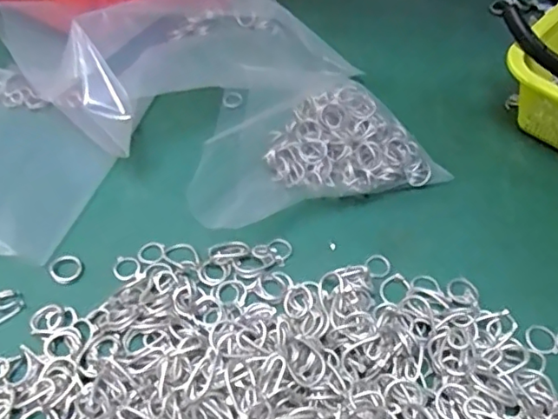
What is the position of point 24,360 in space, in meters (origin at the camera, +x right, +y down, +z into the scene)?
(-0.156, 0.093, 0.365)

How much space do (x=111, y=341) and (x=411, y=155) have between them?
0.259 m

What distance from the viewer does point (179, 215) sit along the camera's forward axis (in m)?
0.437

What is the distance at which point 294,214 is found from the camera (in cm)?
44.2

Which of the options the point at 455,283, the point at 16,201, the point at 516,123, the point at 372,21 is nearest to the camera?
the point at 455,283

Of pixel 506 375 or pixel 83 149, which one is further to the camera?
pixel 83 149

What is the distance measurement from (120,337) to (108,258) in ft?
0.231

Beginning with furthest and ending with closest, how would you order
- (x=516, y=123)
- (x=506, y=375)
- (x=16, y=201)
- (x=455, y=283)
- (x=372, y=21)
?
(x=372, y=21), (x=516, y=123), (x=16, y=201), (x=455, y=283), (x=506, y=375)

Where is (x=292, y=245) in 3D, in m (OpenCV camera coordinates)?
(0.010, 0.026, 0.427)

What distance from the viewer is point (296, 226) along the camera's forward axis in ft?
1.432

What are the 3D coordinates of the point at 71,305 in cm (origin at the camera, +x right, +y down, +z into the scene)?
(-13.9, 6.4, 39.8)

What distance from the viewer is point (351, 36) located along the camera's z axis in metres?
0.598

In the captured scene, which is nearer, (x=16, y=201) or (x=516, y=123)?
(x=16, y=201)

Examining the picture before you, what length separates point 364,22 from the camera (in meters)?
0.612

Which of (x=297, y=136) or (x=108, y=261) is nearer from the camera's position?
(x=108, y=261)

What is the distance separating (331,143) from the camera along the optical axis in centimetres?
46.4

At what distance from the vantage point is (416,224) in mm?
442

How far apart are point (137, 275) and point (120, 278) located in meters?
0.013

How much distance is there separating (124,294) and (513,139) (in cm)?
34.0

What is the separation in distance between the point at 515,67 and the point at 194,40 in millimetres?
291

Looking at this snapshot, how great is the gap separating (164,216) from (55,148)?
0.123 metres

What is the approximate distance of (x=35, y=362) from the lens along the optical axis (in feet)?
1.194

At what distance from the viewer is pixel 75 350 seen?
0.370m
